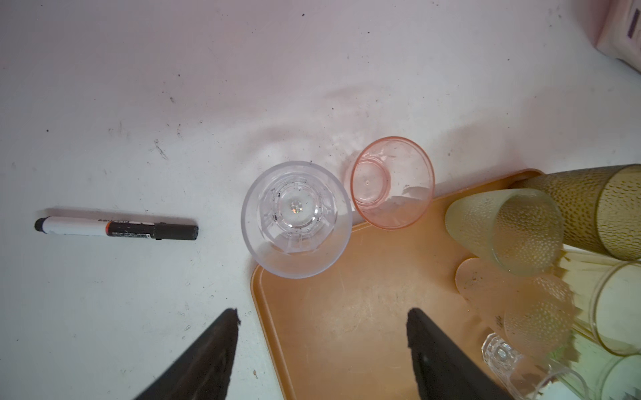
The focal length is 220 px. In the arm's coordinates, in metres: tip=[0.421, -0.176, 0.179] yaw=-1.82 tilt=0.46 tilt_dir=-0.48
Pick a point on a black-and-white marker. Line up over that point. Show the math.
Black-and-white marker: at (116, 229)
Spot straight below the gripper: (303, 241)
Error right in the picture ≈ -0.187 m
Error up in the picture ≈ 0.020 m
Picture right, in the arm's axes = (cos(yaw), sin(yaw)) = (cos(-1.82), sin(-1.82)) = (-0.247, -0.969)
Picture up, in the arm's axes = (-sin(yaw), cos(yaw)) = (0.969, -0.247)
Move = error right * picture right + error up * picture up = -0.187 * (-0.247, -0.969) + 0.020 * (0.969, -0.247) = (0.066, 0.176) m
New position = tip + move = (0.421, -0.176) + (0.066, 0.176) = (0.487, 0.000) m
Distance to move = sqrt(0.066^2 + 0.176^2) = 0.188 m
Lined up before moving (within 0.02 m)? 0.188 >= 0.02, so no
